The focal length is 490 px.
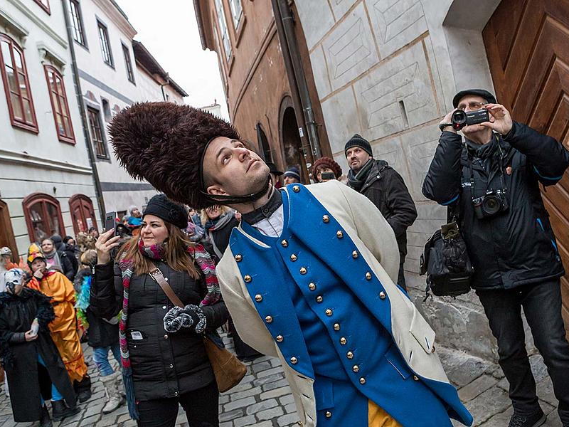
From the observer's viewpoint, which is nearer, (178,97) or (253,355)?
(253,355)

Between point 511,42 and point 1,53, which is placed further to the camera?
point 1,53

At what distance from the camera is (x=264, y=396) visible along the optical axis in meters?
4.58

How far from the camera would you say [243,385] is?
198 inches

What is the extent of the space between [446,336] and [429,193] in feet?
7.39

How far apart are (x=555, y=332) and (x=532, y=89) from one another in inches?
69.9

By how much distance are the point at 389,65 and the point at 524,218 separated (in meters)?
2.45

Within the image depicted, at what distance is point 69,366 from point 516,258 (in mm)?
4631

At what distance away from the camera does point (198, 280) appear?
306 centimetres

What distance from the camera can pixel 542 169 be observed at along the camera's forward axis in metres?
2.48

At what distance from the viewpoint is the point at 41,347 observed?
4.94 metres

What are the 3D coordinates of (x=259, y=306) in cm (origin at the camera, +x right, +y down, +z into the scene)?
(-8, 32, 168)

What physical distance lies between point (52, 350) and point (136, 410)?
8.69 feet

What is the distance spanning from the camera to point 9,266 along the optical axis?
6406 mm

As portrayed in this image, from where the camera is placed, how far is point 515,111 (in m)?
3.62

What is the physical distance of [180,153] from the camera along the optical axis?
178 cm

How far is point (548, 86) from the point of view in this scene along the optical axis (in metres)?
3.27

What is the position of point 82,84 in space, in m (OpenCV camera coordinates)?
(-6.75, -4.32, 16.39)

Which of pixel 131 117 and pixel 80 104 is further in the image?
pixel 80 104

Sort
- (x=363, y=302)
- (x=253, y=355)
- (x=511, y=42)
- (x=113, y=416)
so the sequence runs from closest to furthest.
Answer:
1. (x=363, y=302)
2. (x=511, y=42)
3. (x=113, y=416)
4. (x=253, y=355)

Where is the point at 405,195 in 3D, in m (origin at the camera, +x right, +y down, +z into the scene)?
(1.01, -0.15, 4.05)

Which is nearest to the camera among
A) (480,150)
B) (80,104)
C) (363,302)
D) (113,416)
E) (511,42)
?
(363,302)

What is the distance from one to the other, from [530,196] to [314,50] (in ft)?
13.6
